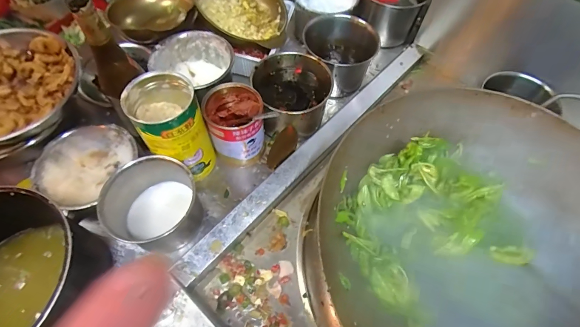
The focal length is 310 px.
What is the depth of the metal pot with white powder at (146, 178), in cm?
51.8
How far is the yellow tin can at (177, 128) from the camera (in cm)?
52.6
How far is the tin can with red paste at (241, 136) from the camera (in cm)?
58.0
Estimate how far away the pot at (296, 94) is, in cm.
62.8
